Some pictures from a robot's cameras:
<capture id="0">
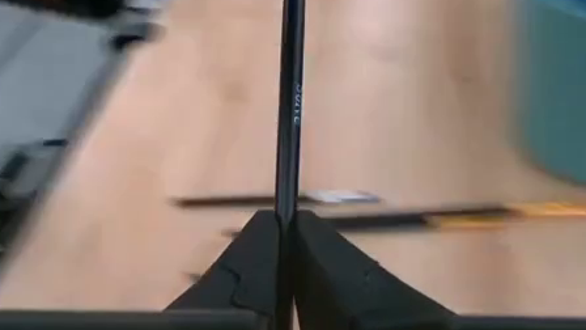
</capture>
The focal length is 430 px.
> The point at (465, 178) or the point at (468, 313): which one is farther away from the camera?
the point at (465, 178)
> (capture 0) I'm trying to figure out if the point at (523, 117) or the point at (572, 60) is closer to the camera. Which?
the point at (572, 60)
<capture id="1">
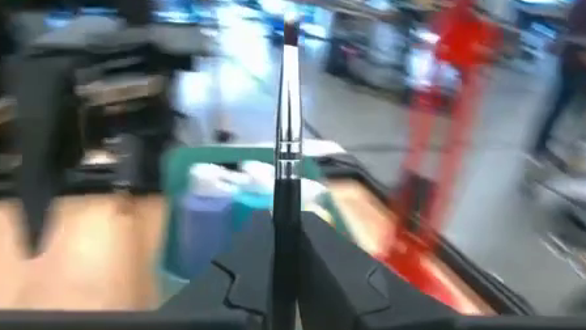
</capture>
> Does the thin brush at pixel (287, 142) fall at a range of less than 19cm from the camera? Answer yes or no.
yes
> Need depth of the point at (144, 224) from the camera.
about 57.4cm
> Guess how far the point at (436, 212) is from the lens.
about 44.3cm
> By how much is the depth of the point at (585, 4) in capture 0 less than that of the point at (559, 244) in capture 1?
204.3cm
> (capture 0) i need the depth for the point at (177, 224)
about 29.5cm
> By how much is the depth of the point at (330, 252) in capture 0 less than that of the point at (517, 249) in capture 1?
212.3cm
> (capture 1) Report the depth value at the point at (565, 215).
about 259.3cm
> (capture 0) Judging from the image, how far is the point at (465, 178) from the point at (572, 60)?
about 9.9cm
